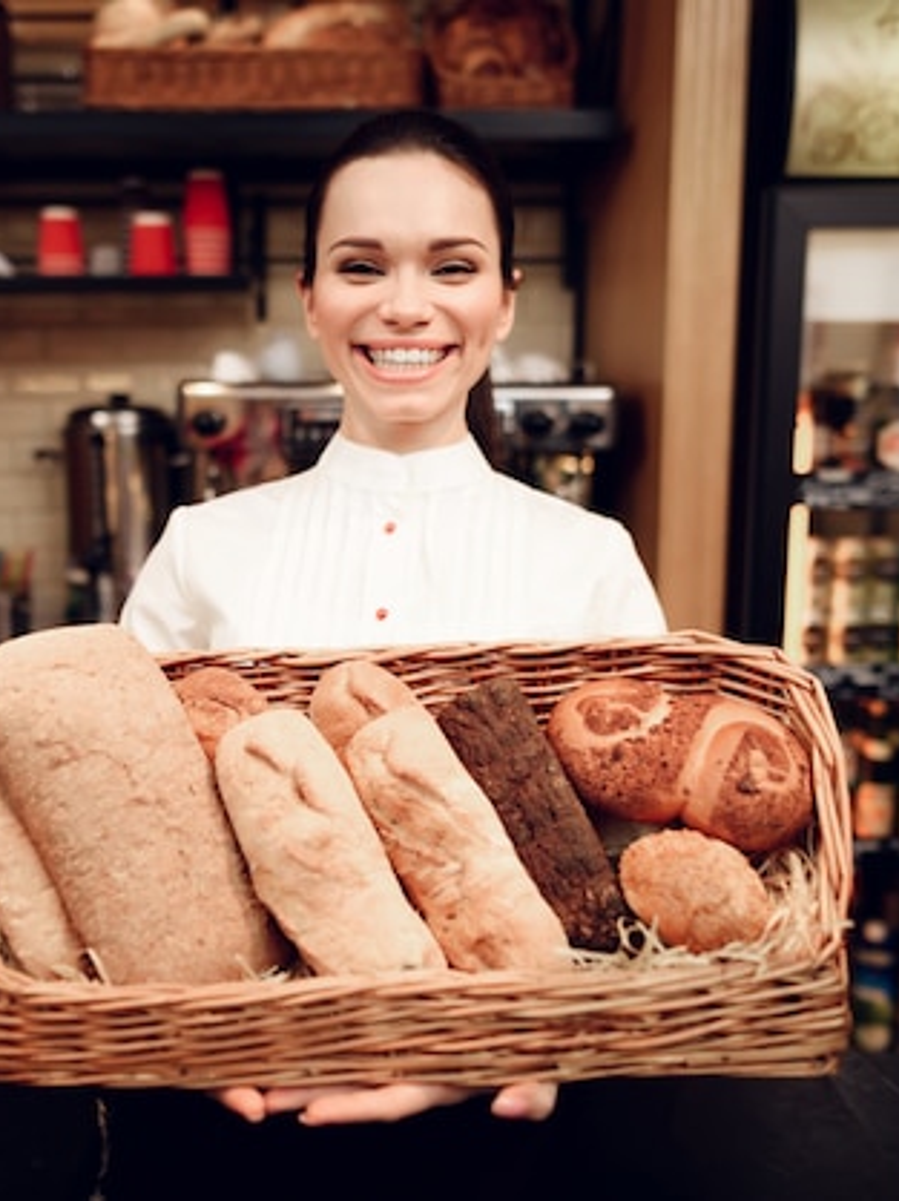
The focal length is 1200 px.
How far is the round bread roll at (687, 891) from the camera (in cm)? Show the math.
Endpoints: (622, 891), (768, 891)
Physical size ≈ 10.6 cm
Apparent size = 768 - 622 = 146 px
Distance = focal length × physical size / apparent size = 1200 × 10.6 / 146 = 87.1 cm
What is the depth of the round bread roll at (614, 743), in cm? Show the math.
Endpoints: (548, 728), (697, 728)
Physical size ≈ 11.9 cm
Apparent size = 697 - 548 = 149 px
Distance = focal length × physical size / apparent size = 1200 × 11.9 / 149 = 95.8 cm
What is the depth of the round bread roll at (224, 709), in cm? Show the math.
Endpoints: (185, 673), (234, 726)
Physical size ≈ 6.0 cm
Apparent size = √((234 - 185)² + (726 - 673)²) = 72 px
Distance = focal length × physical size / apparent size = 1200 × 6.0 / 72 = 100.0 cm
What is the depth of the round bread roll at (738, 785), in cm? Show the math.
Endpoints: (746, 702), (746, 854)
Physical size ≈ 11.7 cm
Apparent size = 854 - 702 = 152 px
Distance = focal length × physical size / apparent size = 1200 × 11.7 / 152 = 92.4 cm
